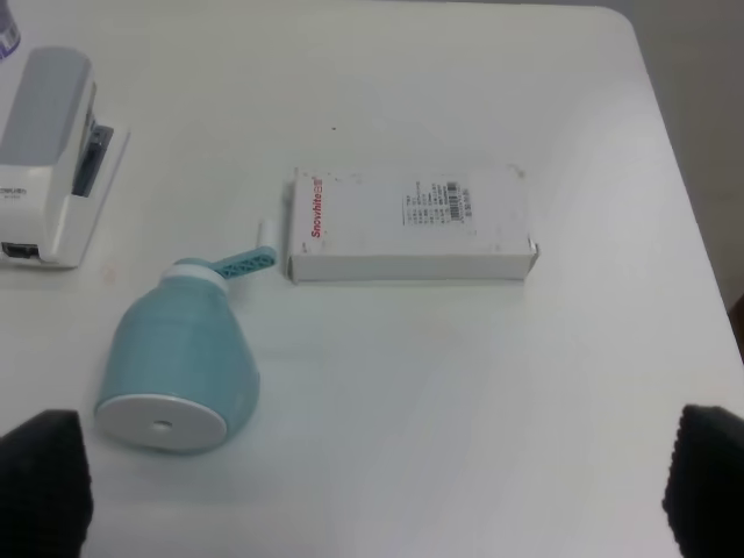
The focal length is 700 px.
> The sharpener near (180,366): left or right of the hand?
left
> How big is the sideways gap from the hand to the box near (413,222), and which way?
right: 24 mm
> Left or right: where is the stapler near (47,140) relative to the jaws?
left
